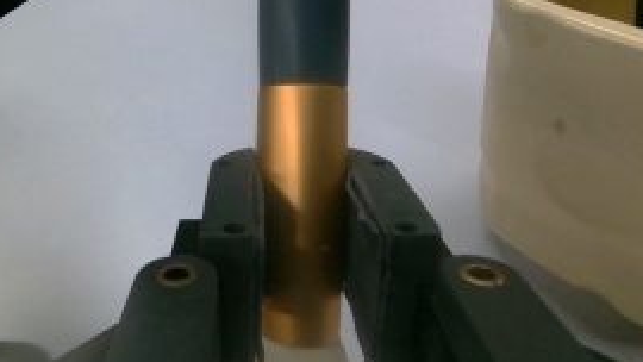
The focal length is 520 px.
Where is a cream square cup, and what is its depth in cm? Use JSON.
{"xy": [617, 141], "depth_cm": 12.2}
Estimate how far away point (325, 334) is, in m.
0.084
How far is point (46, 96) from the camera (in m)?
0.348
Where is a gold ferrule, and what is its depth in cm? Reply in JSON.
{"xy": [303, 108], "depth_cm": 7.8}
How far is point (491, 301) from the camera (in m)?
0.061
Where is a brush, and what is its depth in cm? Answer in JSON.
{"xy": [306, 1], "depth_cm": 7.8}
